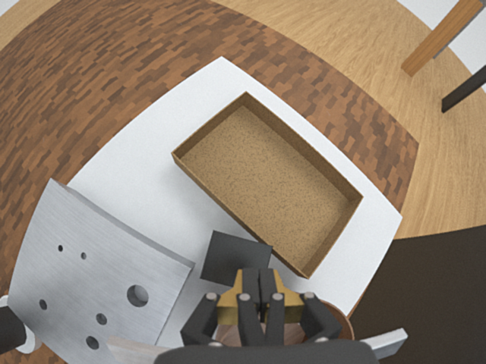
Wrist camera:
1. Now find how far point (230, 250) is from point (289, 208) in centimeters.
12.5
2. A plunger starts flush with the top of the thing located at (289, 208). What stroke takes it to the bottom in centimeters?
3.0
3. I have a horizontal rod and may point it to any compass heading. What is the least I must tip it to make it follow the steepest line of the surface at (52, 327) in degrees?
0
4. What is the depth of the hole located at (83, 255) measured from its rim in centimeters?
0.6
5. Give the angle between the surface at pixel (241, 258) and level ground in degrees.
0
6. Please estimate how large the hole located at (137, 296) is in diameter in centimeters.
2.1
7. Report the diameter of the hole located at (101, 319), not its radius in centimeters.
1.3
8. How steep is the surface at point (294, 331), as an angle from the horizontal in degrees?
0
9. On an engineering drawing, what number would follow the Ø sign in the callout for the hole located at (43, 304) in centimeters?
1.3
